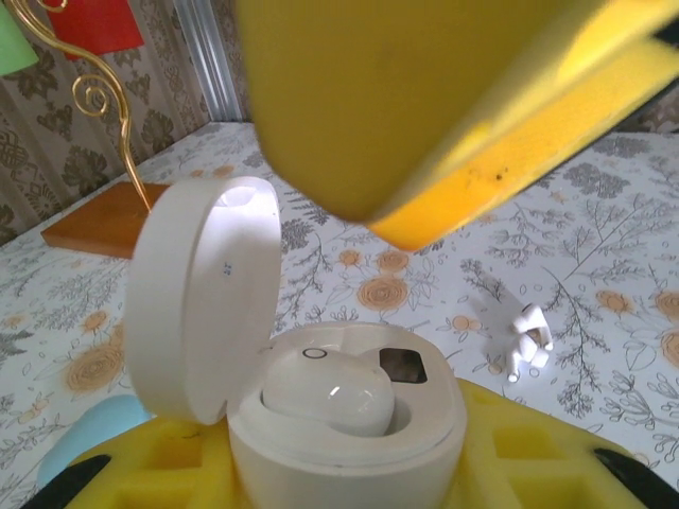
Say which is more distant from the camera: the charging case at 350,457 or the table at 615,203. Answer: the table
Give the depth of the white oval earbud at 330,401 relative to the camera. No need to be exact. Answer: 60mm
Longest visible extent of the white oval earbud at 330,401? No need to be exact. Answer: 21mm
